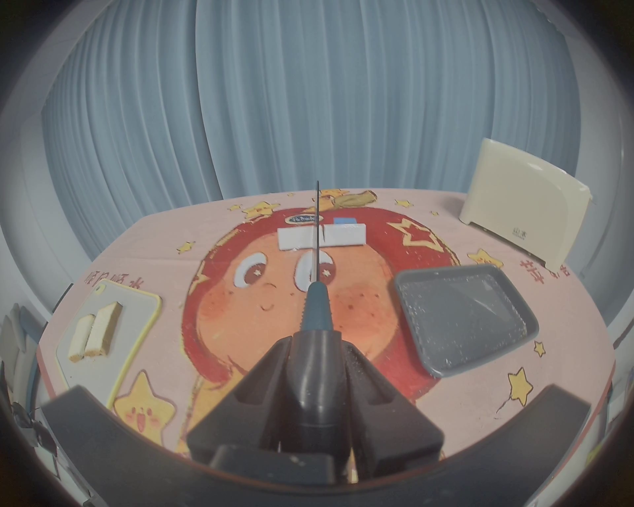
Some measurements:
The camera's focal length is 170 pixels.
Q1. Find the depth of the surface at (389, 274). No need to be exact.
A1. About 18 centimeters

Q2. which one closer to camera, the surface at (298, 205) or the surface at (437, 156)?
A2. The surface at (298, 205)

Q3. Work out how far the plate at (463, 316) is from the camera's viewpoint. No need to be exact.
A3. About 13 centimeters

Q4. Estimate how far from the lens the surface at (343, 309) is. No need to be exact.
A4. About 16 centimeters

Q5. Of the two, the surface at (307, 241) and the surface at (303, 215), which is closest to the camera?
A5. The surface at (307, 241)

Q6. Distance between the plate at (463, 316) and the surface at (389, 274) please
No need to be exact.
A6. About 9 centimeters

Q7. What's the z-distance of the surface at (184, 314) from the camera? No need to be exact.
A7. About 16 centimeters

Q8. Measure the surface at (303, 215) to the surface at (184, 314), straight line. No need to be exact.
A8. About 24 centimeters

